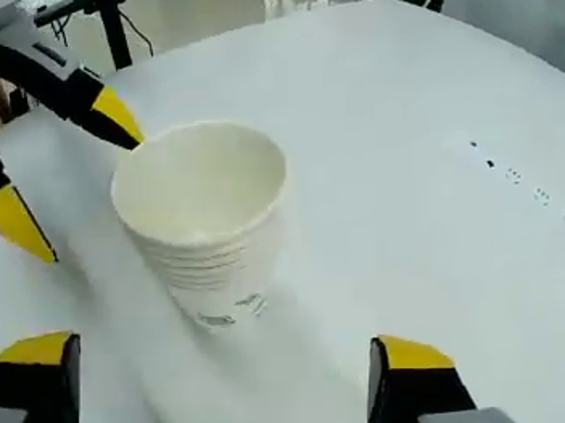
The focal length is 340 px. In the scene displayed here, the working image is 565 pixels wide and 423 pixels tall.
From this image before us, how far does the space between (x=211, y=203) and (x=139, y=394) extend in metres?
0.129

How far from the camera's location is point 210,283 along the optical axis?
0.462 ft

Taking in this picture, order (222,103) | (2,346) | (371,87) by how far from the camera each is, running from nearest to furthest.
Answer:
(2,346) → (222,103) → (371,87)

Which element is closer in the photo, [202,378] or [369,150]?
[202,378]

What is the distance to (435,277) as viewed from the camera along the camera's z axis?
0.238 m

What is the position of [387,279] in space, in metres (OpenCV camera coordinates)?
(0.078, 0.050, 0.238)

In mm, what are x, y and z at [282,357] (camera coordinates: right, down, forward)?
(3, 92, 200)

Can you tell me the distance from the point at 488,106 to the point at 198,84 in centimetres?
42.2

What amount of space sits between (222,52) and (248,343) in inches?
18.40

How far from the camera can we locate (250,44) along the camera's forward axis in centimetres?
53.3

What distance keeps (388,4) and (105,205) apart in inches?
35.14

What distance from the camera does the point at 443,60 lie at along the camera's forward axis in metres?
0.515

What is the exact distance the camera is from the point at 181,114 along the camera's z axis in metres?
0.377

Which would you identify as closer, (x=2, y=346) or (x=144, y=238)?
(x=144, y=238)

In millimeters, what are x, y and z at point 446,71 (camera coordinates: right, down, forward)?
(283, -219, 483)

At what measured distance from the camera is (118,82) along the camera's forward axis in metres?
0.447

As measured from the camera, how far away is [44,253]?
0.458 feet

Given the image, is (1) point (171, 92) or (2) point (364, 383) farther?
(1) point (171, 92)

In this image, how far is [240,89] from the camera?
42.0cm

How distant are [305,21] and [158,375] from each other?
673 mm

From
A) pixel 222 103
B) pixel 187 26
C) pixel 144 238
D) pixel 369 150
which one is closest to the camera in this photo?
pixel 144 238

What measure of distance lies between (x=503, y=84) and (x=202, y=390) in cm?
61.5

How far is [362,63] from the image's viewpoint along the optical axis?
483 mm
